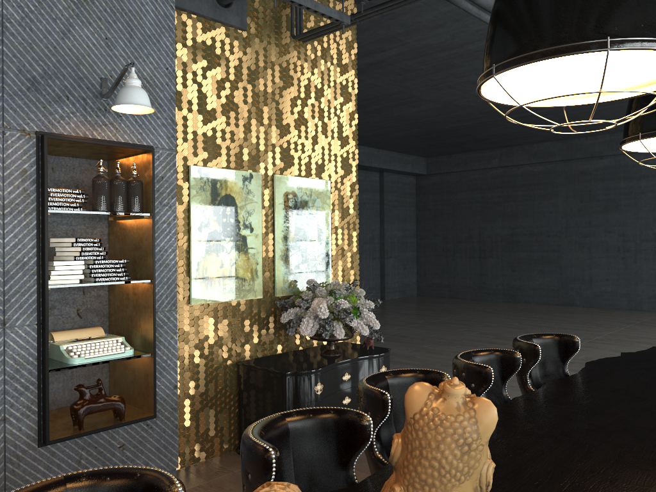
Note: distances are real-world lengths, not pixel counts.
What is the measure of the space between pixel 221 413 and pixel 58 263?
1887mm

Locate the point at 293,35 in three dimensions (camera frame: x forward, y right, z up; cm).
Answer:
(498, -31, 180)

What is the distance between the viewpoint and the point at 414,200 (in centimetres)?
1807

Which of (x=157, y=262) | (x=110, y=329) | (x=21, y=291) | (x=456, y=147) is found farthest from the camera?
(x=456, y=147)

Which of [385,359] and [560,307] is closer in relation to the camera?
[385,359]

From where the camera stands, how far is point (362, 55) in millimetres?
7980

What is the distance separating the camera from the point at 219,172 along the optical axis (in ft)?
14.9

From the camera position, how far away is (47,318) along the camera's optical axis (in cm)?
330

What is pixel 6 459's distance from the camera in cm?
319

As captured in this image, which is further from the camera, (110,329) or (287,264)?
(287,264)

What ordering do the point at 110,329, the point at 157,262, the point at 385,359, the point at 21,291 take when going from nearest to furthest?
the point at 21,291
the point at 157,262
the point at 110,329
the point at 385,359

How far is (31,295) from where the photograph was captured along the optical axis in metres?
3.30

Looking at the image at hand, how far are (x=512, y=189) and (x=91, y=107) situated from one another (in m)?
14.0

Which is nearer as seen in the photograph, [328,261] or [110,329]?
[110,329]

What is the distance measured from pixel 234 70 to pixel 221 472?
3.17 meters

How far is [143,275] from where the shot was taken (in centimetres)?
388

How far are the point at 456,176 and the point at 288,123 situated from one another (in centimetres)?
1271

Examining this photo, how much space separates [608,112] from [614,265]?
168 inches

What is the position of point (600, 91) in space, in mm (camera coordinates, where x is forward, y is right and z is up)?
(1502, 721, 394)

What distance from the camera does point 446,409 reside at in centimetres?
102

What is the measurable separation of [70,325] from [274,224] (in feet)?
5.98

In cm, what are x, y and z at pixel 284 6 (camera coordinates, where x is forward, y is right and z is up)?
(513, -39, 211)

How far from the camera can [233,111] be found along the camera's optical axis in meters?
4.69
